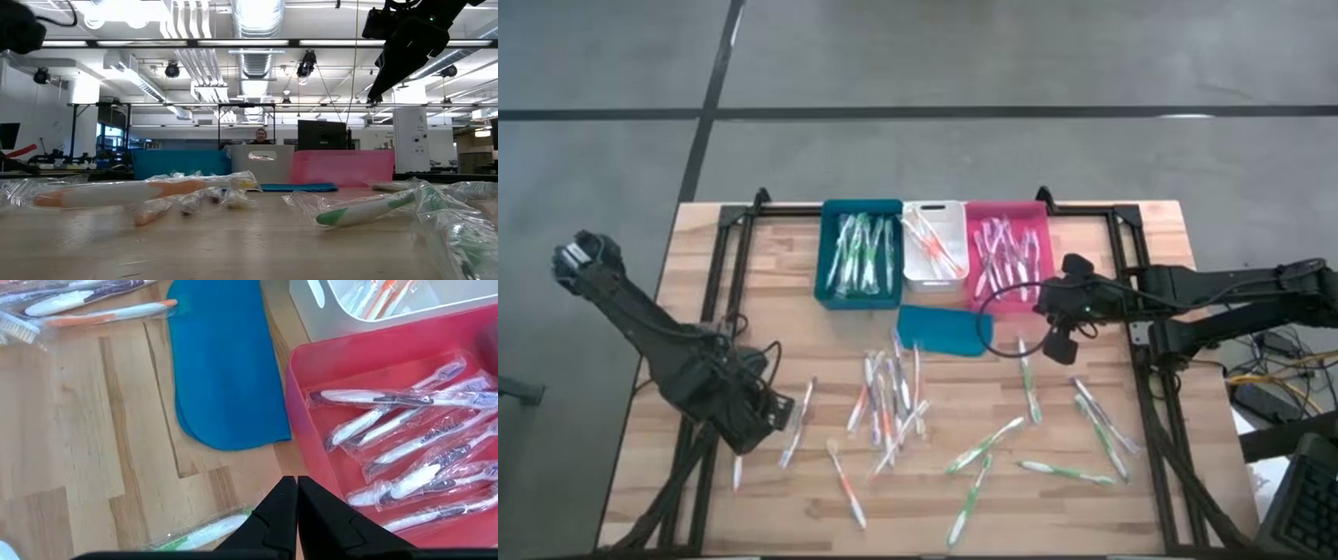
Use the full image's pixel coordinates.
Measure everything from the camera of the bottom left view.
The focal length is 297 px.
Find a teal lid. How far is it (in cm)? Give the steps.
Position in the image: (221, 379)
Edge pixels: (173, 370), (275, 353)
Span in pixels = √((275 - 173)² + (370 - 353)²) = 103 px
Physical span ≈ 10.0 cm
Depth = focal length · physical span / span in pixels = 297 · 10.0 / 103 = 28.8 cm
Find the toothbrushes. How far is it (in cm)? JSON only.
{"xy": [420, 443], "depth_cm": 28.0}
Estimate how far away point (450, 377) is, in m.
0.311
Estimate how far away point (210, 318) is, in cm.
30.2
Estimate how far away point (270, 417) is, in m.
0.277
